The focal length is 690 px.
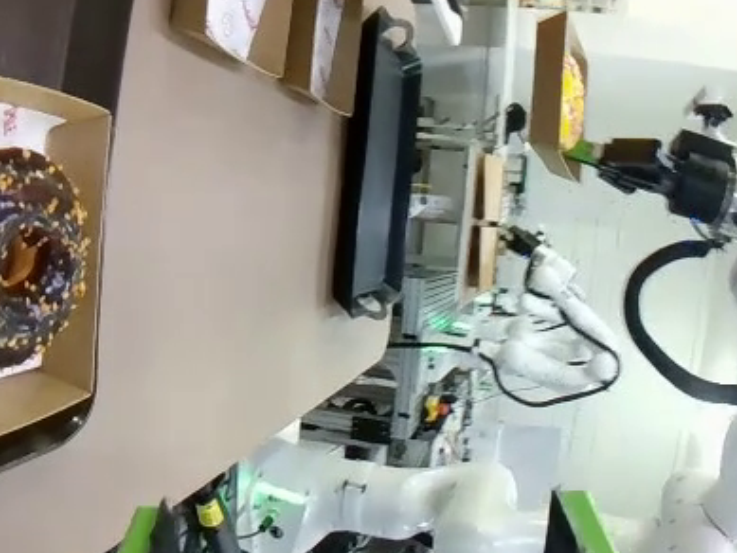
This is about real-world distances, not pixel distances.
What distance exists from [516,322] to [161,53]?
2716 mm

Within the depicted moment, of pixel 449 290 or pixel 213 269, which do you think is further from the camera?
pixel 449 290

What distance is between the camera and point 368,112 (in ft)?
2.624

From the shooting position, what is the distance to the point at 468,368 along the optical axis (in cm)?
318.5

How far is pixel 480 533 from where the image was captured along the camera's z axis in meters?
0.908

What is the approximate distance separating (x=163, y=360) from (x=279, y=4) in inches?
12.33

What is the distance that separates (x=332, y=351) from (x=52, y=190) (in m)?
0.591

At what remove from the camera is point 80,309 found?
32.0 centimetres

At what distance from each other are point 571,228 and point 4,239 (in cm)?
454.4

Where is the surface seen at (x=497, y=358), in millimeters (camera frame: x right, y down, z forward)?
(557, 357, 2923)

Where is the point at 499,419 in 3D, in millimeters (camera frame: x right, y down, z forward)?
(644, 706, 3297)

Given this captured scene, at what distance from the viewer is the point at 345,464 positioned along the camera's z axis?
3.373 ft

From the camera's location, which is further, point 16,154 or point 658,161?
point 658,161

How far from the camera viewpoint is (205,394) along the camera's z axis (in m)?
0.526

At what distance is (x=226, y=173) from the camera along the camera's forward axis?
0.519 m

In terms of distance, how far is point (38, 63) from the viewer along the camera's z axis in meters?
0.299

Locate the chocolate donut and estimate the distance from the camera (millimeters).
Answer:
[10, 256], 266 millimeters
